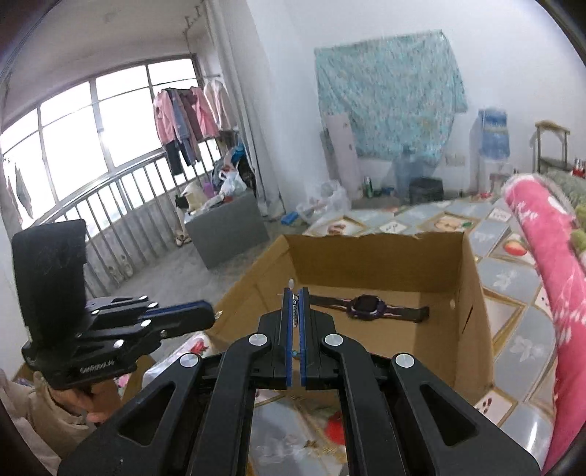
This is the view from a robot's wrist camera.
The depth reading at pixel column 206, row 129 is 2.0 meters.
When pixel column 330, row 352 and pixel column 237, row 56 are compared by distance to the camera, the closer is pixel column 330, row 352.
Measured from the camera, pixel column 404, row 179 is 1.6 meters away.
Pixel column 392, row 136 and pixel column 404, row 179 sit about 0.4 meters from each other.
